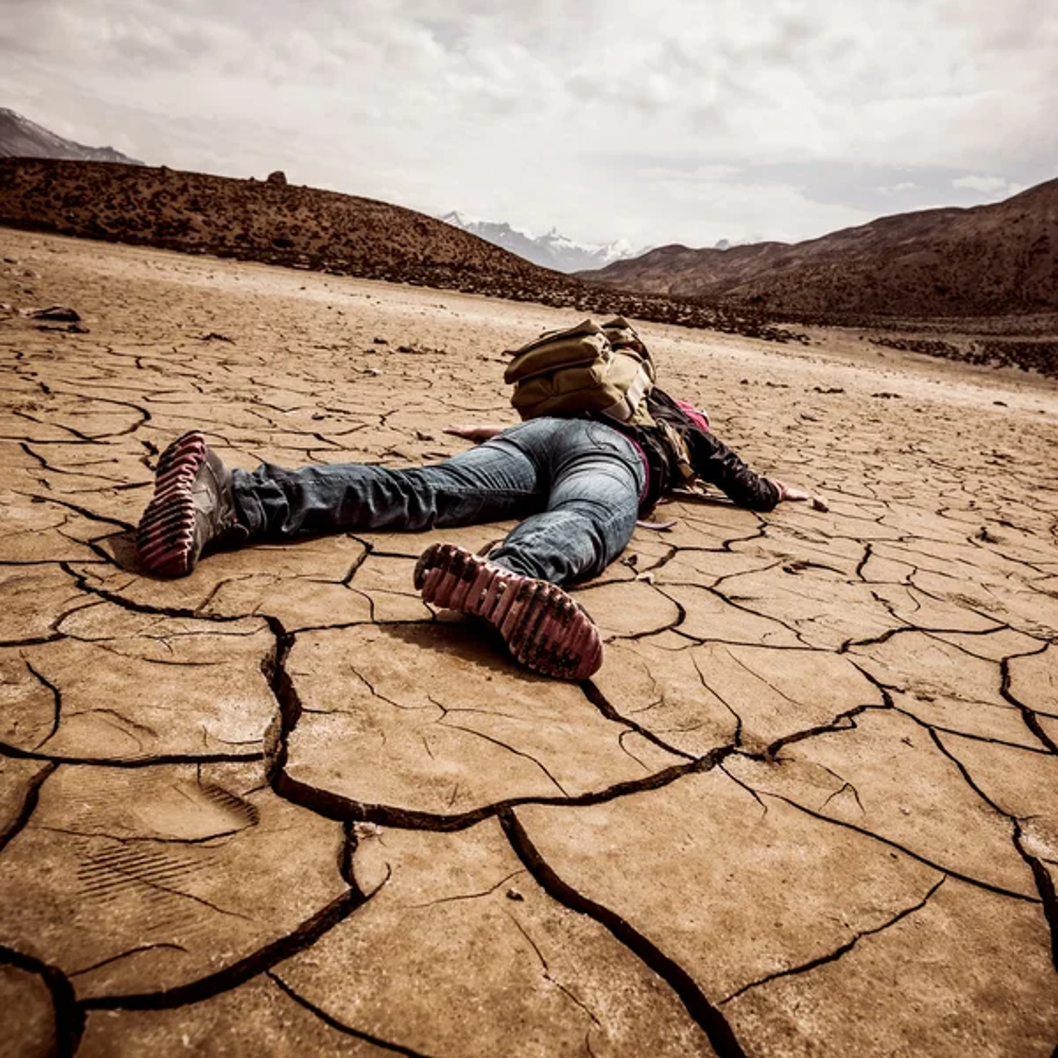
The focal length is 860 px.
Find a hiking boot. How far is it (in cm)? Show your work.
Position in the image: (514, 610)
Endpoints: (422, 556), (602, 662)
Size in the image = √((602 − 422)² + (662 − 556)²) = 209 px
Physical size ≈ 32.3 cm
Distance = focal length × physical size ÷ size in the image = 860 × 32.3 ÷ 209 = 132.9 cm
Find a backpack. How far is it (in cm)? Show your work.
Position in the image: (584, 372)
Endpoints: (505, 374), (653, 372)
Size in the image = √((653 − 505)² + (374 − 372)²) = 148 px
Physical size ≈ 33.5 cm
Distance = focal length × physical size ÷ size in the image = 860 × 33.5 ÷ 148 = 194.7 cm
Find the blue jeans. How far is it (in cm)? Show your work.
Position in the image: (473, 489)
Endpoints: (237, 499), (642, 489)
Size in the image = √((642 − 237)² + (499 − 489)²) = 405 px
Physical size ≈ 80.6 cm
Distance = focal length × physical size ÷ size in the image = 860 × 80.6 ÷ 405 = 171.2 cm
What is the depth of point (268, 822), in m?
1.035
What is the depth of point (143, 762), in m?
1.081
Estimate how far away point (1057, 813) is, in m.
1.263
